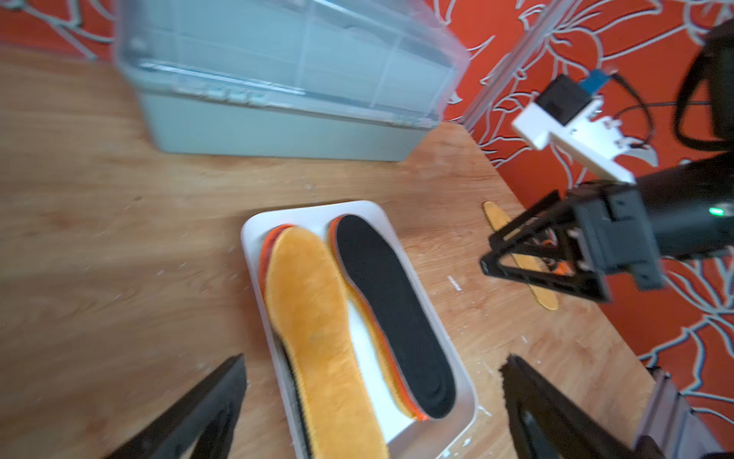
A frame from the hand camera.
further back: the spot at (x=351, y=74) or the spot at (x=406, y=428) - the spot at (x=351, y=74)
the spot at (x=355, y=370) depth (from camera) - 24 cm
camera depth of the spot at (x=559, y=304) - 50 cm
the spot at (x=631, y=77) depth - 53 cm
depth to the spot at (x=286, y=94) - 29 cm
camera-to-spot at (x=128, y=264) distance - 23 cm
